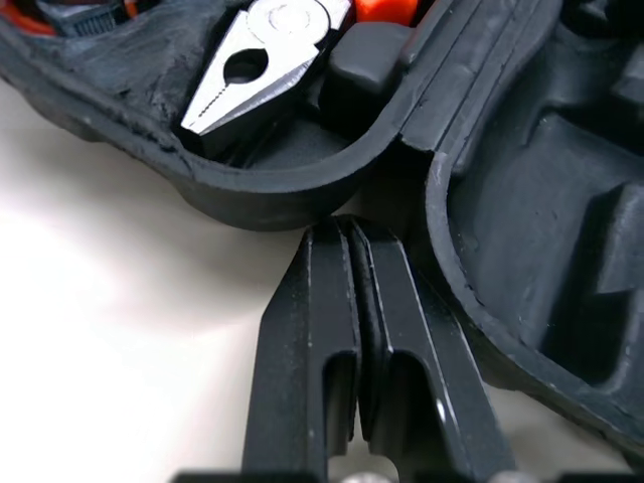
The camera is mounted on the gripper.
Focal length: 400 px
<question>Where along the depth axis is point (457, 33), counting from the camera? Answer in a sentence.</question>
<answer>Seen from the camera, point (457, 33) lies at a depth of 9.2 cm.</answer>
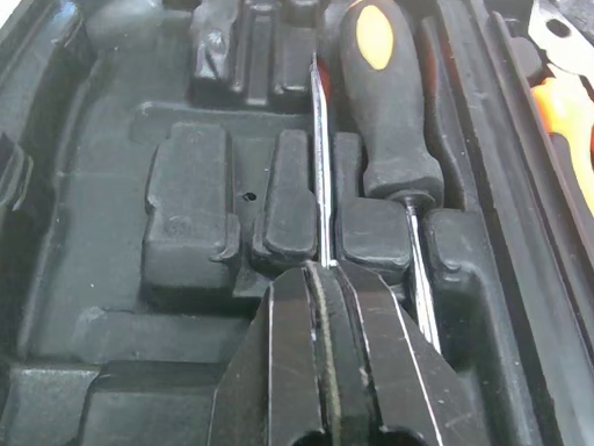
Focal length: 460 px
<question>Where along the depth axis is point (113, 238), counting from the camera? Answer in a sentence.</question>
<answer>Seen from the camera, point (113, 238) lies at a depth of 12.9 cm.</answer>
